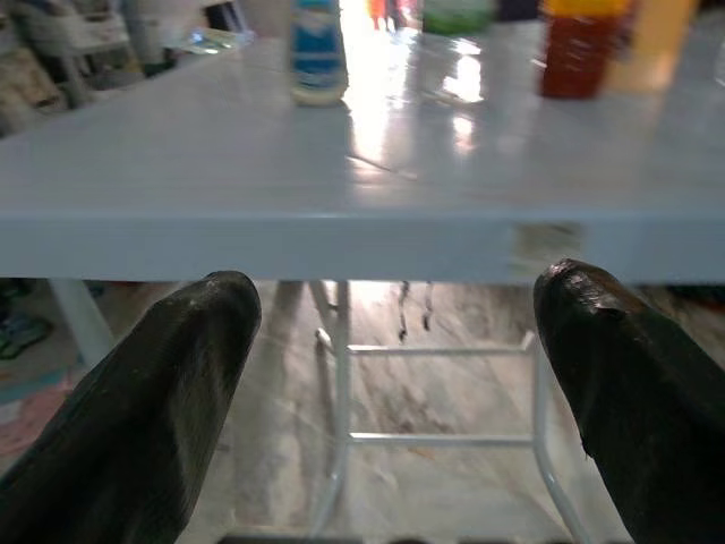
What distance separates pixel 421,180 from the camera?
Approximately 10.4 inches.
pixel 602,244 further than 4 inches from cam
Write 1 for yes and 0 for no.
1
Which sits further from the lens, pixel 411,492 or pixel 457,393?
Pixel 457,393.
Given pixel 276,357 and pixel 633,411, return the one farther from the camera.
Pixel 276,357.
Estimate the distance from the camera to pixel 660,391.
Approximately 2.5 inches.
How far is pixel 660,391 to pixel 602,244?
Approximately 7.1 inches.
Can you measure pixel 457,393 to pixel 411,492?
Approximately 10.4 inches.
